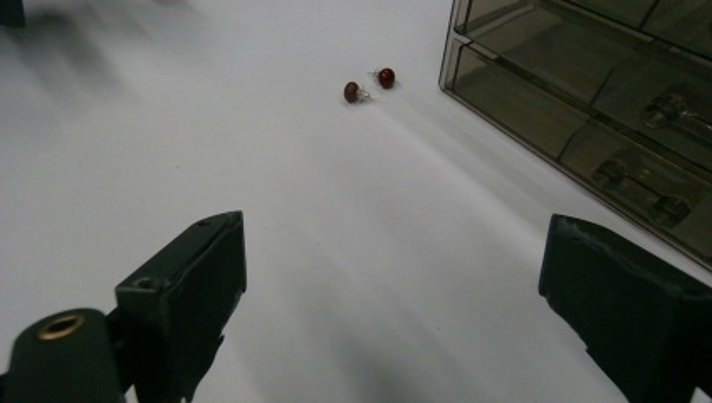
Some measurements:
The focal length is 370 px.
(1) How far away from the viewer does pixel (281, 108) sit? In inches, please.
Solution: It's about 8.7 in away.
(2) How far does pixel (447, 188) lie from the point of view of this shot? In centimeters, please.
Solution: Roughly 18.0 cm from the viewpoint.
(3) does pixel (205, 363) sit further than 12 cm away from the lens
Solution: nope
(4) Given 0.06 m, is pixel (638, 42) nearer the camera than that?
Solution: nope
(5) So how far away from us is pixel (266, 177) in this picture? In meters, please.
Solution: Pixel (266, 177) sits about 0.190 m away.
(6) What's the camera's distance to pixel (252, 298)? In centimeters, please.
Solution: About 15.3 cm from the camera.
